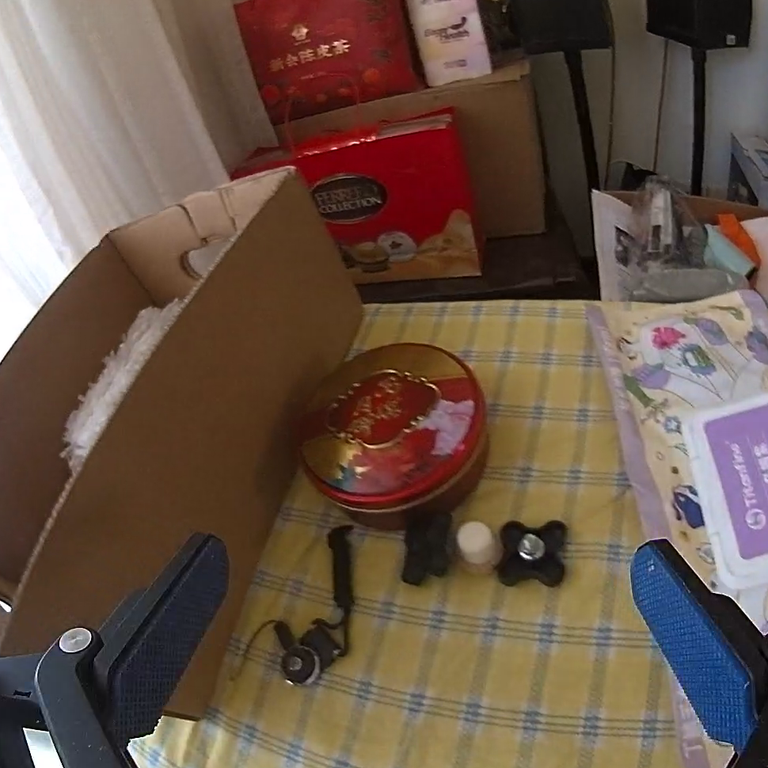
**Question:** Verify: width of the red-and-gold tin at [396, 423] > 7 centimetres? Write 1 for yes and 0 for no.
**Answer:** 1

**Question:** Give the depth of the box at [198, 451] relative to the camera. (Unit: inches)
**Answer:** The box at [198, 451] sits about 9.2 inches away.

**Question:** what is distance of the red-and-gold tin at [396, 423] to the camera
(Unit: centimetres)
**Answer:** I'd say 26.8 centimetres.

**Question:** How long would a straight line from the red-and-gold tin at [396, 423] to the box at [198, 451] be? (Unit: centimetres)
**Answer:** Just about 10.9 centimetres.

